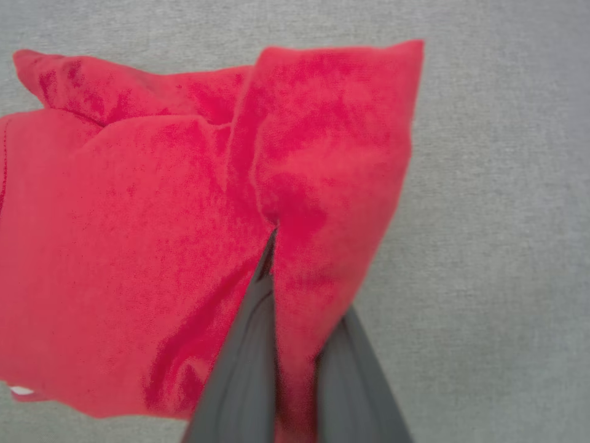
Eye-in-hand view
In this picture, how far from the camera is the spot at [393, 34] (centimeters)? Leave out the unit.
18.1
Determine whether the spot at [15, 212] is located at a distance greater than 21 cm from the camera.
No
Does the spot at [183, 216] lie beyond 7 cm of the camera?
Yes
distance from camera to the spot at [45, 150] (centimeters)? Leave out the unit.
14.3
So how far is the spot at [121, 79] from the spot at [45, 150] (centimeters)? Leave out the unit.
5.2
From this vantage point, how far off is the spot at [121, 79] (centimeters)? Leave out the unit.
14.4
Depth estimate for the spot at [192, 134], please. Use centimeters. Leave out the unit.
13.7
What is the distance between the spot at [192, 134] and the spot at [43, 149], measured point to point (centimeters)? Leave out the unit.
7.8
